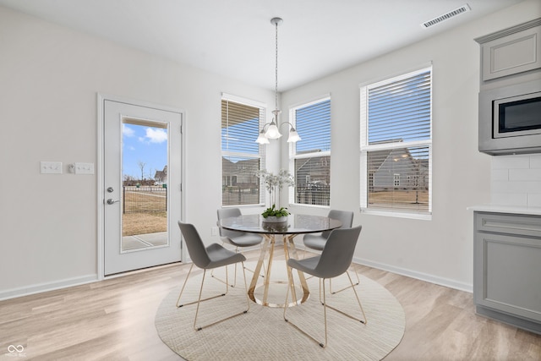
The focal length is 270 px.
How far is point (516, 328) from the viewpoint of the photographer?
2.18m

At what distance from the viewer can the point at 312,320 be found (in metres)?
2.27

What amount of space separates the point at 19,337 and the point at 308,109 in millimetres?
4518

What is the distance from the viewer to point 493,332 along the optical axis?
212cm

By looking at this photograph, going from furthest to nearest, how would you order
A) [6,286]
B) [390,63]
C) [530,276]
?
[390,63] > [6,286] > [530,276]

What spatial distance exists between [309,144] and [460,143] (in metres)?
2.29

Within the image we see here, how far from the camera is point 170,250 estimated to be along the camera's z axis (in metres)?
3.86

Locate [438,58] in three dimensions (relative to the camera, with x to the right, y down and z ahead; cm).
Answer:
(197, -143, 315)

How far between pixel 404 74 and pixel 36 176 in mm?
4487

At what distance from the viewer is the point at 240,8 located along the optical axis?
2.71 meters

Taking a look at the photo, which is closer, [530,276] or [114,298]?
[530,276]

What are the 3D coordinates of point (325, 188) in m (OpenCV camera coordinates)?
(0.92, 0.13, 4.54)

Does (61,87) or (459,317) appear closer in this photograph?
(459,317)

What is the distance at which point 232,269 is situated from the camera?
3.66 m

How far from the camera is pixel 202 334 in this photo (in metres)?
2.06

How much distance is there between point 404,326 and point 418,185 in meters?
1.83

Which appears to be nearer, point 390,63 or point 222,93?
point 390,63

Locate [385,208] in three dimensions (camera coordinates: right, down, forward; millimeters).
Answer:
(1604, 388, 3744)

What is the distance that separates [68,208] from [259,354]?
269 centimetres

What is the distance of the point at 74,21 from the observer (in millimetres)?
2936

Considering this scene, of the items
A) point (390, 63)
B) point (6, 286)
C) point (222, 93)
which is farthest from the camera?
point (222, 93)

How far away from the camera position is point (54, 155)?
298cm

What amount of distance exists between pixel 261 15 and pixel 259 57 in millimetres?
956
